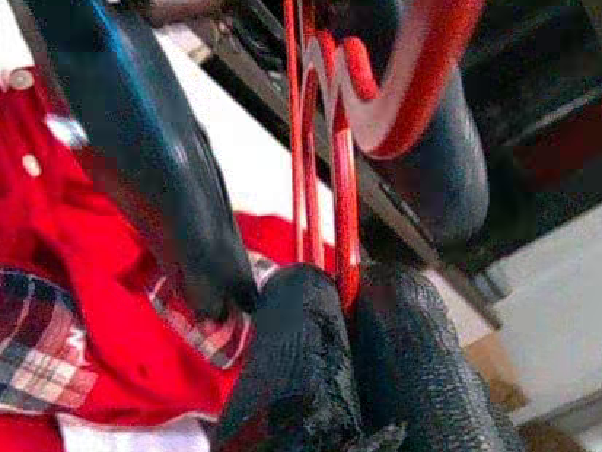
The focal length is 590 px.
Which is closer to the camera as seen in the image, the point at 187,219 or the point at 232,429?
the point at 232,429

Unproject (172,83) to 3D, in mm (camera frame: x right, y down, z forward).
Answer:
(-22, -24, 100)

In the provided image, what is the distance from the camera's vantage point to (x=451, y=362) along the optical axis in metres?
0.067

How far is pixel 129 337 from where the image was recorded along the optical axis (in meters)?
0.262

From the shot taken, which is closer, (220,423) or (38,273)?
(220,423)

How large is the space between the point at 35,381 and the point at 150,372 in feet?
0.158

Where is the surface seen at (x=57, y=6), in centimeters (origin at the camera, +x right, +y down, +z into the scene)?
(-3.8, -3.4, 9.5)

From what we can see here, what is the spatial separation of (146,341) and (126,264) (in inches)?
3.25

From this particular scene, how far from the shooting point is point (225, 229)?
0.096 metres

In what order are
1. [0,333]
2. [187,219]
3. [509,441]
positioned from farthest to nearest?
[0,333] → [187,219] → [509,441]

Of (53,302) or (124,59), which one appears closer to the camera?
(124,59)

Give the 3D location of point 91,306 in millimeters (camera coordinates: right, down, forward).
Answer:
(-91, 35, 254)

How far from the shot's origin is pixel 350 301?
0.289 ft

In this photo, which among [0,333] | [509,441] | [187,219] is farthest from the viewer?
[0,333]

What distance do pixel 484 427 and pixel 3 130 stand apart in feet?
0.918

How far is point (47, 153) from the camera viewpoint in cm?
29.1

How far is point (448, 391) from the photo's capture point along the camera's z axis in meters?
0.062

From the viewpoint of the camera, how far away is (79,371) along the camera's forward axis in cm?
25.5

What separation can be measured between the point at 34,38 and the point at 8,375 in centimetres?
19.2

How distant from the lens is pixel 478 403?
6.2cm

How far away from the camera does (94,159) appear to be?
0.327 feet

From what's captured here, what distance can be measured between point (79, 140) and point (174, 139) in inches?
0.66

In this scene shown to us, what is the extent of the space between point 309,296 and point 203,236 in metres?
0.022
